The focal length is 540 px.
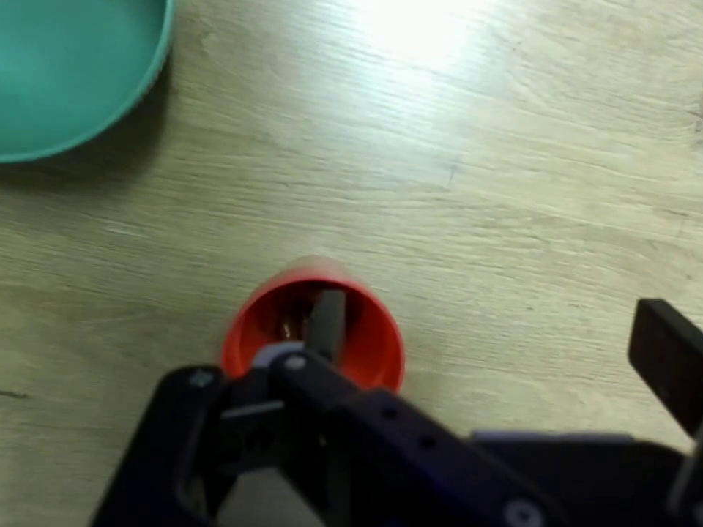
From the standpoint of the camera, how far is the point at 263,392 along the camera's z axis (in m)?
0.115

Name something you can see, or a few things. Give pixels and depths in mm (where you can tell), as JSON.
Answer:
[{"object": "teal-green bowl", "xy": [28, 74], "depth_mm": 286}, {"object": "red-orange cup", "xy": [373, 344]}]

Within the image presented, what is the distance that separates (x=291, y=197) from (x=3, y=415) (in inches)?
8.20

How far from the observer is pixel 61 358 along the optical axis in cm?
31.7

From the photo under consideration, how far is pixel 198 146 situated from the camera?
11.98 inches

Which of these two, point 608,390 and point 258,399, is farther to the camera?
point 608,390

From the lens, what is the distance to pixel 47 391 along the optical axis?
319 millimetres

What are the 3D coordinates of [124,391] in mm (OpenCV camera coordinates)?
(-133, 75, 323)

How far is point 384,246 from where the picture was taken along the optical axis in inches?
12.68

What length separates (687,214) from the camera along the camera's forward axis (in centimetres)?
33.4

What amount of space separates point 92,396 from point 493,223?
0.259 metres

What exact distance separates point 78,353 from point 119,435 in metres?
0.055

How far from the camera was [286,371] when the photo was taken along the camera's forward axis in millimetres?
113

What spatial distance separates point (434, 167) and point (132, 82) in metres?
0.172

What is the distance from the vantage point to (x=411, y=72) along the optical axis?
12.08 inches

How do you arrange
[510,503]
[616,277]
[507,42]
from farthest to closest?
[616,277]
[507,42]
[510,503]

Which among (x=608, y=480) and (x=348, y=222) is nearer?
(x=608, y=480)

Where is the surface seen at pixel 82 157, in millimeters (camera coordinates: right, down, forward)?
(-146, -58, 300)
